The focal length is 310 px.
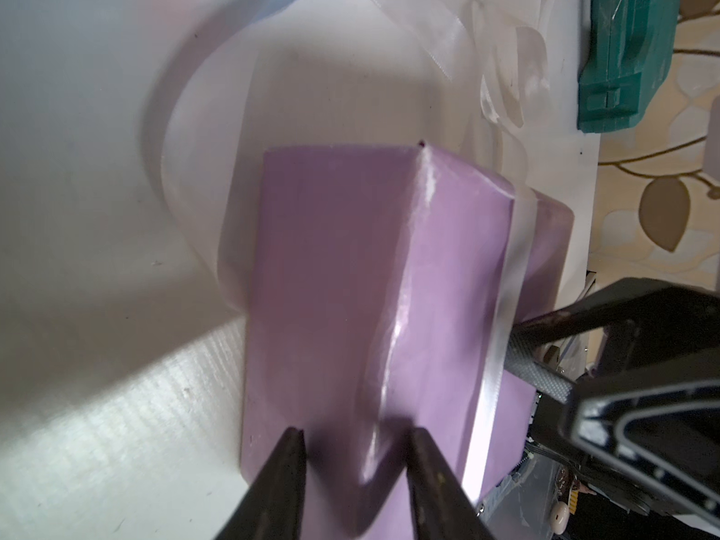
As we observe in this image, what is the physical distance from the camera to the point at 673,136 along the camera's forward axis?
1.451 feet

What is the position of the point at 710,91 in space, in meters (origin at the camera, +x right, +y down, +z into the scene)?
(0.457, -0.219, 0.405)

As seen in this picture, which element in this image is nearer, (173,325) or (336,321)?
(336,321)

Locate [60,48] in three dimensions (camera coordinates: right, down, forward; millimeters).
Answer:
(-81, -56, 82)

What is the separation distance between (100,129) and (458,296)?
0.12 metres

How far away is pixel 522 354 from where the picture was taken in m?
0.15

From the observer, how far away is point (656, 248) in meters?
0.50

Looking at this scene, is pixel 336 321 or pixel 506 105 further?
pixel 506 105

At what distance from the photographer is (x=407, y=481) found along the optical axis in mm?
92

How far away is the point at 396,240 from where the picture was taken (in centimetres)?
7.7

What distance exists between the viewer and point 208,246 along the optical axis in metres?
0.12

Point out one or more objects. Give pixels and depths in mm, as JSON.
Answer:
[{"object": "lilac box", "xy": [346, 305], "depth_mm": 87}]

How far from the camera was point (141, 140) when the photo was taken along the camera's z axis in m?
0.10

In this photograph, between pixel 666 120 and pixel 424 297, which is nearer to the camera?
pixel 424 297

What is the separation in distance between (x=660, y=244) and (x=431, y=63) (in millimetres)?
544

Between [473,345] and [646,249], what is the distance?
58.9 centimetres

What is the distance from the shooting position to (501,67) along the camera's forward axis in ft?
0.76

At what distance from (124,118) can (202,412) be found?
103 millimetres
